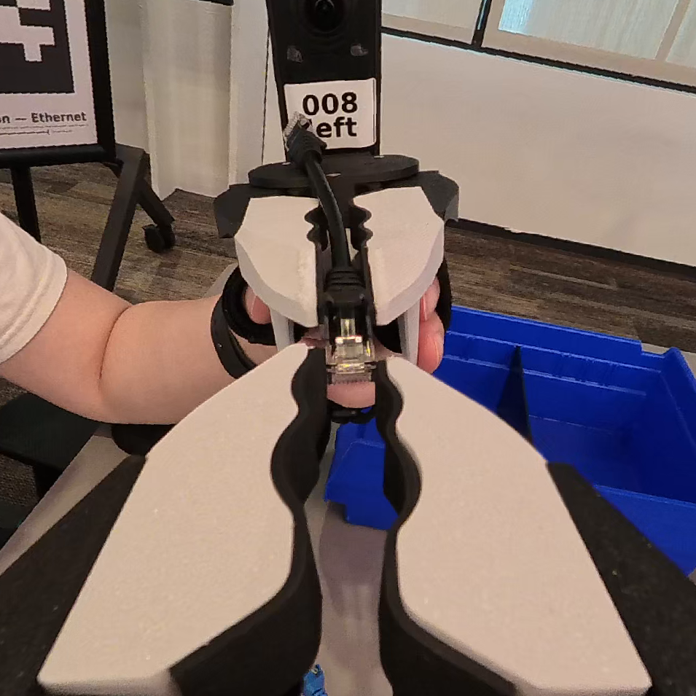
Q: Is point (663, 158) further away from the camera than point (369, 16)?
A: yes
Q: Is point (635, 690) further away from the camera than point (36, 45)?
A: no
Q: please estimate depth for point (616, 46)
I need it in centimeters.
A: about 259 centimeters
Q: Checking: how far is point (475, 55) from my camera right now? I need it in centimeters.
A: about 264 centimeters
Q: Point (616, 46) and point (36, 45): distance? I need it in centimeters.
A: about 250 centimeters
